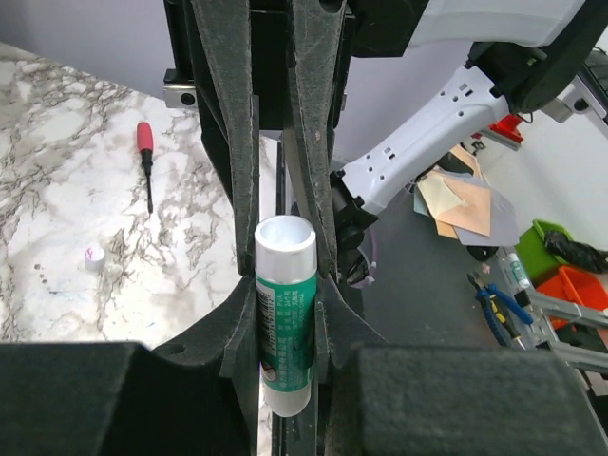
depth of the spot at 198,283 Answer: 472 mm
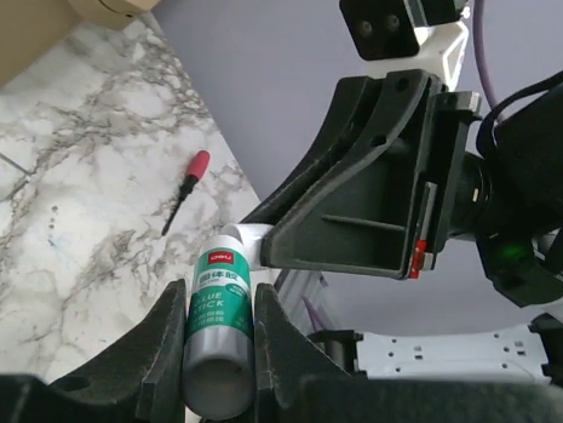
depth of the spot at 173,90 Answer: 698 mm
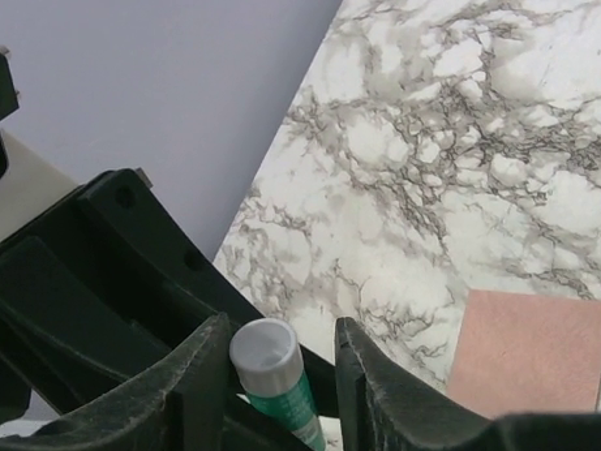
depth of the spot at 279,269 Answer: 628 mm
